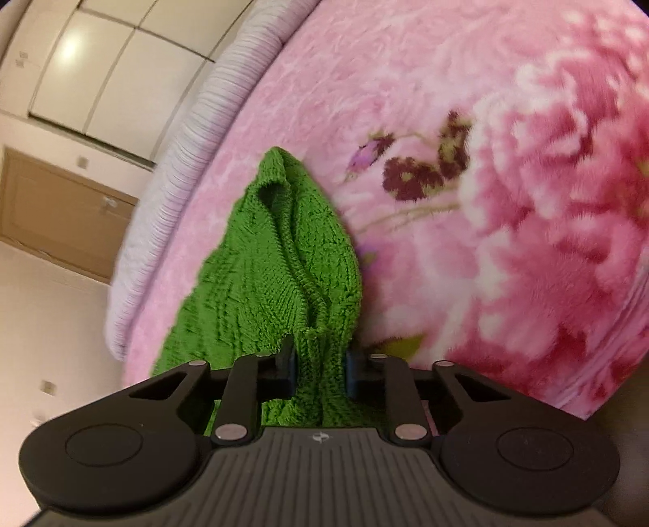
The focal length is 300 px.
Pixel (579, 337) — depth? ~0.076 metres
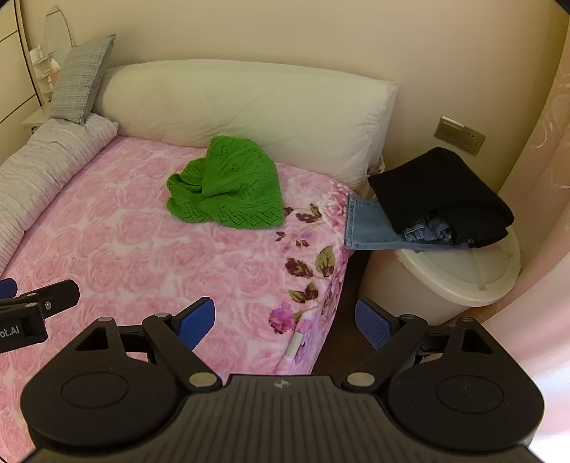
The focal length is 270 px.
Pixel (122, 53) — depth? ~0.786 metres
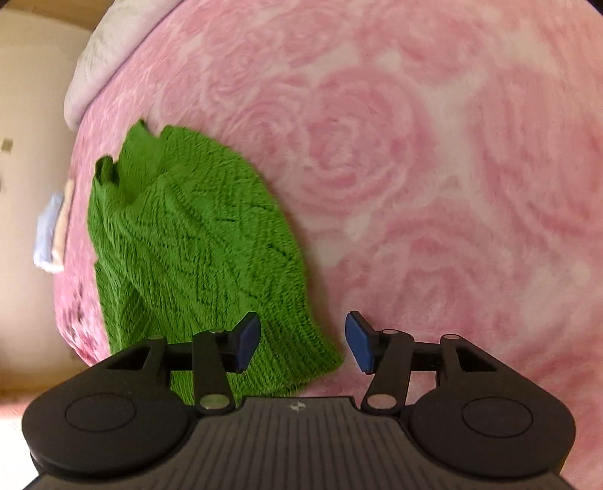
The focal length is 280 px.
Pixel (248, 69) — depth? ~0.262 metres
